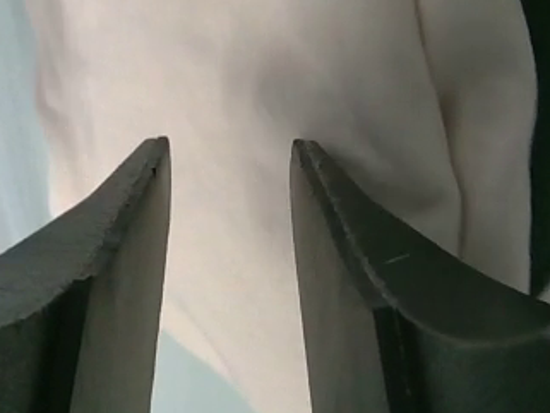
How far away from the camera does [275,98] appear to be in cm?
16.6

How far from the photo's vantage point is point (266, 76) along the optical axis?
0.166 meters

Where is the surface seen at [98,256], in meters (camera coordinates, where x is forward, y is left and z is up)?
(0.086, 0.023, -0.006)

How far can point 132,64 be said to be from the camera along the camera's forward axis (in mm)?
229

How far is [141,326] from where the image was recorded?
0.365 feet

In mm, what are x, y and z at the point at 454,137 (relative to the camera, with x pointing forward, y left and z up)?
(131, -34, 13)

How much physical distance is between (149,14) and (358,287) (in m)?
0.160

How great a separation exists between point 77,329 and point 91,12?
198 mm

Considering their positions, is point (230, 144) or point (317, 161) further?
point (230, 144)

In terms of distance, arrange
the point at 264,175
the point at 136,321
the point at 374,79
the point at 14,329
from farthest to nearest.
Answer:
the point at 264,175, the point at 374,79, the point at 136,321, the point at 14,329

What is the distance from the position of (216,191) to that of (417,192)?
0.080 m

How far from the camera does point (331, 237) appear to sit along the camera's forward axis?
3.86 inches

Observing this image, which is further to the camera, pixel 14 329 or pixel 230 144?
pixel 230 144

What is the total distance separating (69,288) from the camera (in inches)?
2.82

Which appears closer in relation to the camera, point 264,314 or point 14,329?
point 14,329

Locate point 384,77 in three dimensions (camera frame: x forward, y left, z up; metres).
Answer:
(0.134, -0.022, 0.026)

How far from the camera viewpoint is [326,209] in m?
0.108

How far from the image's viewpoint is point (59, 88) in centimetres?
28.8

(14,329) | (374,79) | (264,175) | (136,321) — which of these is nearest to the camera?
(14,329)

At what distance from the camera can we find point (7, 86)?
0.403m

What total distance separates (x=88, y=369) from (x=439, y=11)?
89mm

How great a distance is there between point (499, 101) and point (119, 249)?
0.242ft

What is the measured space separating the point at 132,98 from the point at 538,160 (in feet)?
0.492
